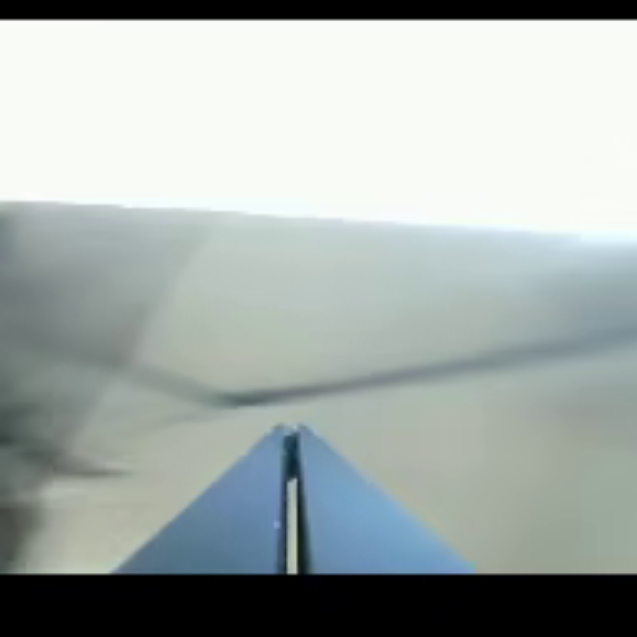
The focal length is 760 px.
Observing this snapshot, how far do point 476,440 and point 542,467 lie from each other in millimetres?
23

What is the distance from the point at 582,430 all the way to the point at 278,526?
0.167 meters

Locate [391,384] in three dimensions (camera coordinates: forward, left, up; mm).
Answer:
(279, -26, -24)

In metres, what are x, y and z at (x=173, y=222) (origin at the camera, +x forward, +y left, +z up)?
(0.315, 0.061, 0.040)

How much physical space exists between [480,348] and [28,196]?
0.212 metres

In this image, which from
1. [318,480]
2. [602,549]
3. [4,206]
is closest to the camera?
[318,480]

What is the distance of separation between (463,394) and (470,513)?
41 mm

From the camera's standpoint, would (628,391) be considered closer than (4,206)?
Yes

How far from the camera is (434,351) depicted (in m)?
0.275

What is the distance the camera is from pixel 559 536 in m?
0.253

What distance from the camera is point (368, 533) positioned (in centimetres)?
11.3

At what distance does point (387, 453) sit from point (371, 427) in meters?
0.011

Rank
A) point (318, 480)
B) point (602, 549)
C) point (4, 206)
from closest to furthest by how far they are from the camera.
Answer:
point (318, 480), point (602, 549), point (4, 206)

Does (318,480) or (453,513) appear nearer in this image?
(318,480)

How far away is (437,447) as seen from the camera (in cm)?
27.0

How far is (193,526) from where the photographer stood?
11.0 cm

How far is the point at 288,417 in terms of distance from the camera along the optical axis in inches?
11.41

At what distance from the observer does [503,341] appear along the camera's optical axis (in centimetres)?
26.6

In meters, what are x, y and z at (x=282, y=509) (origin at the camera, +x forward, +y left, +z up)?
(0.124, 0.006, -0.032)

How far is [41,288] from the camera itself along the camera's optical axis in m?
0.336

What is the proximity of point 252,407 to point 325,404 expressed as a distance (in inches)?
1.19

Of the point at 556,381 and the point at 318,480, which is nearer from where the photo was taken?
the point at 318,480

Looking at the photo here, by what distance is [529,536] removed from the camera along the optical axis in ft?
0.838
